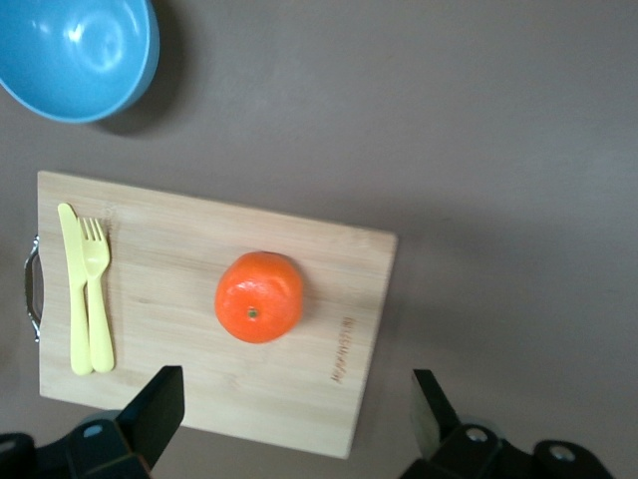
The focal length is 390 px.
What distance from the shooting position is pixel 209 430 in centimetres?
40.0

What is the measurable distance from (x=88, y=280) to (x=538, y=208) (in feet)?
1.36

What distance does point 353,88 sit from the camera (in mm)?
326

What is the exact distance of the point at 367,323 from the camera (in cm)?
36.0

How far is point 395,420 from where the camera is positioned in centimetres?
39.4

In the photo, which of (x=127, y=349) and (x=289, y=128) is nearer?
(x=289, y=128)

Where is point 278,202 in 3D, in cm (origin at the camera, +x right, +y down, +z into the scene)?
(-4.0, -3.8, 35.2)

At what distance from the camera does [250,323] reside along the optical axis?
307 millimetres

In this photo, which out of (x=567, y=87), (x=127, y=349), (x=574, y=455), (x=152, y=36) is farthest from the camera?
(x=127, y=349)

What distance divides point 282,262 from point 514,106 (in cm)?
23.5

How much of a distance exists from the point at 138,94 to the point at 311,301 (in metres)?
0.23

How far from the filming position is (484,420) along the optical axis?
1.274ft

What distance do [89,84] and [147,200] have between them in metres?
0.10

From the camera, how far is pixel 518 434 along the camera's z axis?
1.279 ft

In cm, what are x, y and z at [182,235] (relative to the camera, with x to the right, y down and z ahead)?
(-12.7, -0.8, 35.1)

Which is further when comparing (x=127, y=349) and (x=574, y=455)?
(x=127, y=349)

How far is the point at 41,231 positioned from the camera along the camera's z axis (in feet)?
1.19

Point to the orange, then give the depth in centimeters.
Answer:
(258, 297), 30.3 centimeters
